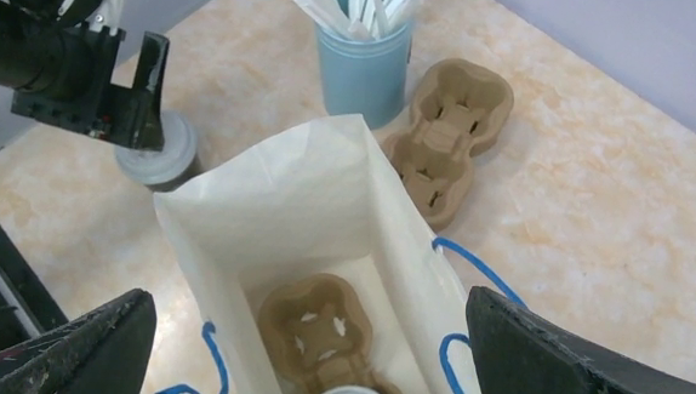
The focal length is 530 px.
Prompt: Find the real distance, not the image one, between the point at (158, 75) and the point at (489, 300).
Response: 39.0 cm.

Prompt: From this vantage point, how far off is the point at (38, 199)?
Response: 64.7 cm.

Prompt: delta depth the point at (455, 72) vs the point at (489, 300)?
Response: 50.2 cm.

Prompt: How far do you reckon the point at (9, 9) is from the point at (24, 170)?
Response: 39.9 cm.

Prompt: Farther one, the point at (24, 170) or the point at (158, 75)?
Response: The point at (24, 170).

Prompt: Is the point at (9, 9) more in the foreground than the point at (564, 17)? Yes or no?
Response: Yes.

